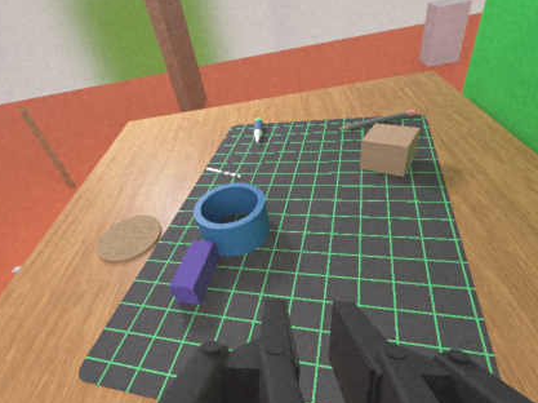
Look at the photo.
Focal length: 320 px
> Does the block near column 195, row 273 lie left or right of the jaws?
Left.
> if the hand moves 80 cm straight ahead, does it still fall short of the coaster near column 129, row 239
No.
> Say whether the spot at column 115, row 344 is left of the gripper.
Yes.
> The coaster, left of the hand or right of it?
Left.
